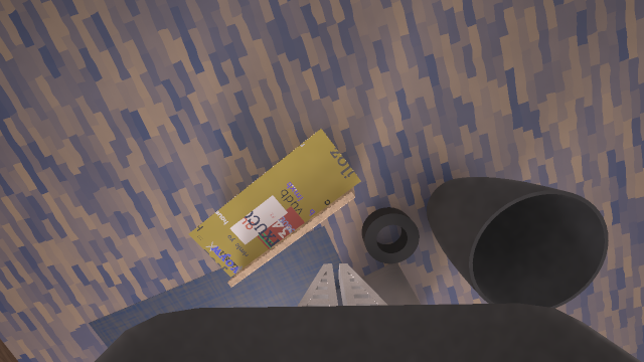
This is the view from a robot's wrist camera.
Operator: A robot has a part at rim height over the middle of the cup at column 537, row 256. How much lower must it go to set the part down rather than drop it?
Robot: 0.09 metres
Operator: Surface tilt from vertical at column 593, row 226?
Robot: 0 degrees
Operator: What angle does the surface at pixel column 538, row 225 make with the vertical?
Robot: 6 degrees
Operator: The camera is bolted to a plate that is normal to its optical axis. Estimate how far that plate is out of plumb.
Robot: 77 degrees
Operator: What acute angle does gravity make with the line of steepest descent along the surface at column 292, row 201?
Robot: 90 degrees
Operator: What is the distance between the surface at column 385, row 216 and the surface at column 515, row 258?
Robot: 0.12 metres
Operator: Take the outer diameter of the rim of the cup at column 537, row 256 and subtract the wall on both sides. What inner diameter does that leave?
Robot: 0.09 metres
